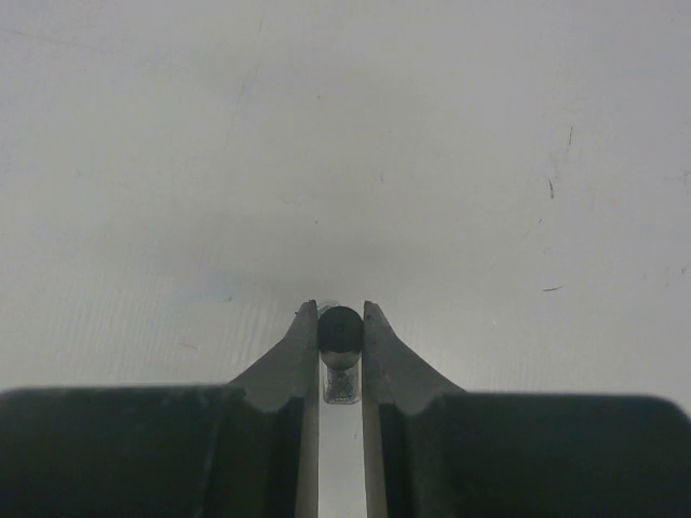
Between the small bottle at 340,329 and the surface at 489,368, the distance is 16.8 cm.
The estimated depth of the small bottle at 340,329 from the camera is 12.8 cm.
Straight-line distance, the surface at 433,82 to the surface at 146,261: 22.1 cm.
